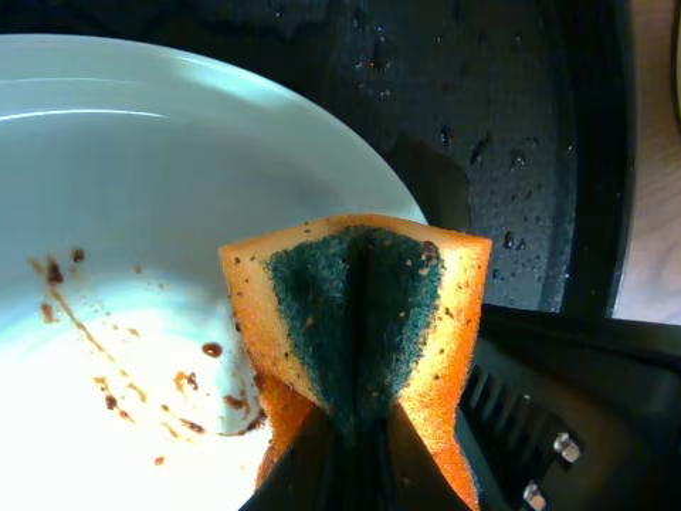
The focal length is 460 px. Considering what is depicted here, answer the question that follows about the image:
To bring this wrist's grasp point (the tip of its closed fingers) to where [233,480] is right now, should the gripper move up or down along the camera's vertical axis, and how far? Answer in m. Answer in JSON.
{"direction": "down", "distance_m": 0.030}

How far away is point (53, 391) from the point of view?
0.102 meters

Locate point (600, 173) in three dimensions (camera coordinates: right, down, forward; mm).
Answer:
(111, -35, 192)

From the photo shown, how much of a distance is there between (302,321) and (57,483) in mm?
75

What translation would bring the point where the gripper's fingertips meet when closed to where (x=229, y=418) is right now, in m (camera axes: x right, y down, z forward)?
(-0.032, 0.010, 0.030)

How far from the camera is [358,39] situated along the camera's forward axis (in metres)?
0.128

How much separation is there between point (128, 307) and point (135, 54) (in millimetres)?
54

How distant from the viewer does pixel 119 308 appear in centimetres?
10.5

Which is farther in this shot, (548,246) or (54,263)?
(548,246)

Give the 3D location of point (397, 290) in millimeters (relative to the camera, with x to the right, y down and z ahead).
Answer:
(10, 6, 81)

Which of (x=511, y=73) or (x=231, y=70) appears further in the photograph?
(x=511, y=73)

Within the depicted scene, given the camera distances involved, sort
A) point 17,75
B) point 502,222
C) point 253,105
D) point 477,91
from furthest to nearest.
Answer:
point 502,222 > point 477,91 > point 253,105 > point 17,75

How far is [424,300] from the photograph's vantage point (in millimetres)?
81

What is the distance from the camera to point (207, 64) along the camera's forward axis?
98 millimetres

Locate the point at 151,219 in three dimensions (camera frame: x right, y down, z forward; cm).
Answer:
(-4.2, -0.8, 10.4)

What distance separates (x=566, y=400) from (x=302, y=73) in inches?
4.03

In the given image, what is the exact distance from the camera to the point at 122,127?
97 millimetres

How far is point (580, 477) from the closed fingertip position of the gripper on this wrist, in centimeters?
5.2

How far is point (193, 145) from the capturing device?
10.5 centimetres

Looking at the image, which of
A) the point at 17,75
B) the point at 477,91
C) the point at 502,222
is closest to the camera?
the point at 17,75

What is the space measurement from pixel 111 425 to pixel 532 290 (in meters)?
0.166

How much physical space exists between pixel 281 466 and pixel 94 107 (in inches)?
3.04

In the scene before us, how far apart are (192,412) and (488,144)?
0.425ft

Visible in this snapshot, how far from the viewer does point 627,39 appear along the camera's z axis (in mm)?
171

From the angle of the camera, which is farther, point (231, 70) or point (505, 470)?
point (505, 470)

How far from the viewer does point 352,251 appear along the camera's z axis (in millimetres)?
83

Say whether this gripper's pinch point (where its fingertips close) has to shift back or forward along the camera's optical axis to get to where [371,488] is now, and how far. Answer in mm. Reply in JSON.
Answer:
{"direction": "back", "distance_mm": 20}
